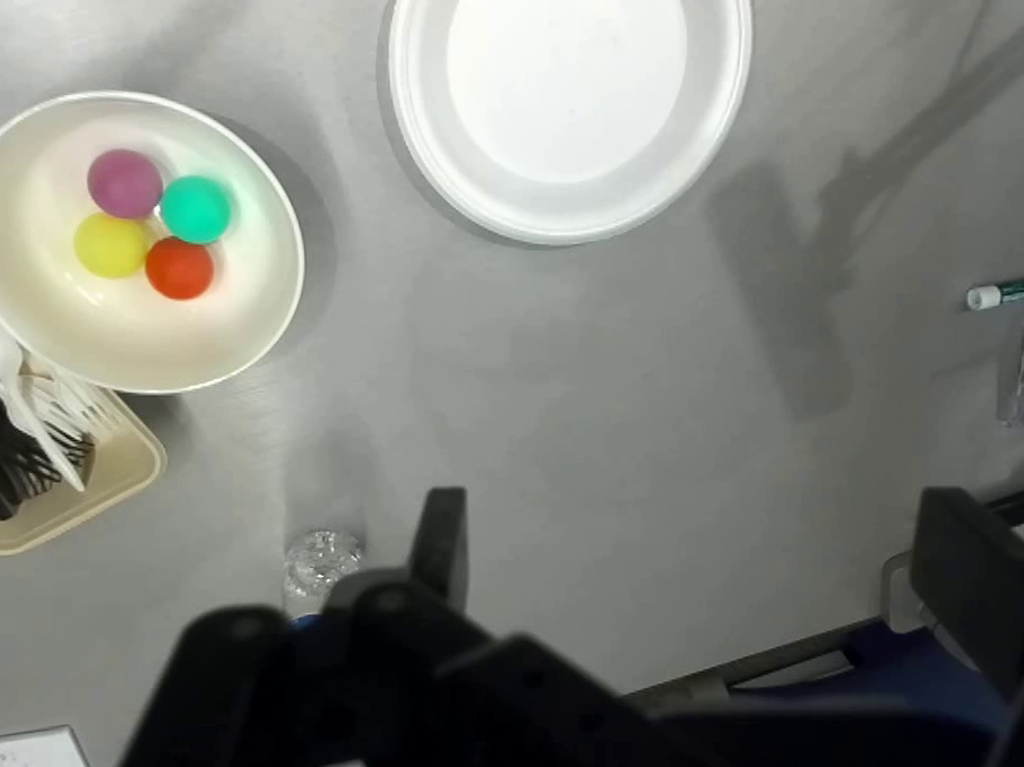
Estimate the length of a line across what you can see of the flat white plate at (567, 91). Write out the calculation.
Physical size ≈ 21.9 cm
Opposite edges: (392, 123), (733, 123)
Size in the image = 733 - 392 = 341 px
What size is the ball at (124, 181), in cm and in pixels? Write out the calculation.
Physical size ≈ 3.9 cm
Opposite edges: (108, 215), (139, 153)
Size in the image = √((139 - 108)² + (215 - 153)²) = 69 px
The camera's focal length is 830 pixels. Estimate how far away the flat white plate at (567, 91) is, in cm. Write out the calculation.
Depth = focal length · physical size / size in the image = 830 · 21.9 / 341 = 53.3 cm
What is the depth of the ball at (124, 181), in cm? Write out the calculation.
Depth = focal length · physical size / size in the image = 830 · 3.9 / 69 = 46.9 cm
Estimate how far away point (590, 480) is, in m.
0.693
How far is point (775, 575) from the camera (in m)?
0.793
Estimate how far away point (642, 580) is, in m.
0.764
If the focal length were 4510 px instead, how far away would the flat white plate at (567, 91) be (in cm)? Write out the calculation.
Depth = focal length · physical size / size in the image = 4510 · 21.9 / 341 = 289.6 cm
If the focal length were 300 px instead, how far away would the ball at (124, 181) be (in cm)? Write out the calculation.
Depth = focal length · physical size / size in the image = 300 · 3.9 / 69 = 17.0 cm
